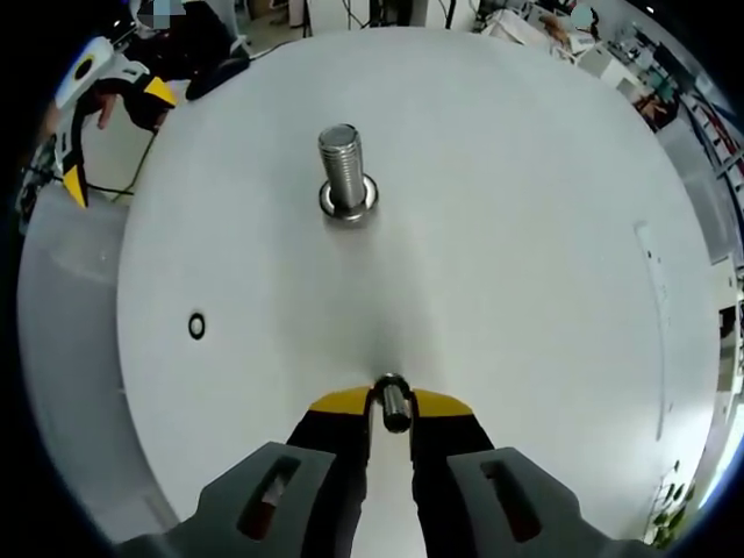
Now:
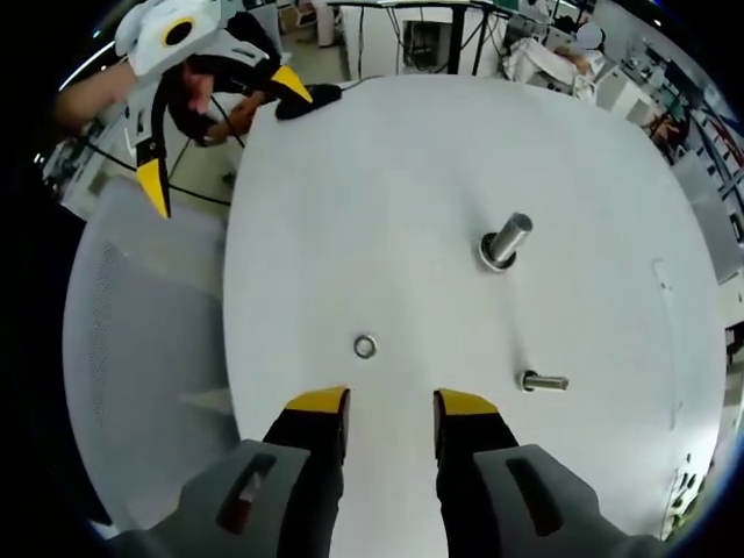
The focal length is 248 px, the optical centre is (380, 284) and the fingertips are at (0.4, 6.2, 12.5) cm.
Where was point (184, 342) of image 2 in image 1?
[92, 335]
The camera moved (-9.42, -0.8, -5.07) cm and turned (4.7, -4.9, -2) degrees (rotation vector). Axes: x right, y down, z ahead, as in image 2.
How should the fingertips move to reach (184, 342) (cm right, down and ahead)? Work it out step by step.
Match in image 1: (92, 335)
Lens distortion: too large to triangulate
Estimated depth ~ 18.6 cm
Right of the camera ~ -19.7 cm
Down from the camera ~ 5.8 cm
Offset = (right, down, depth) - fingertips = (-19.7, 5.8, 18.6) - (0.4, 6.2, 12.5) = (-20.1, -0.4, 6.1) cm
Is that point where the fingertips would close? no
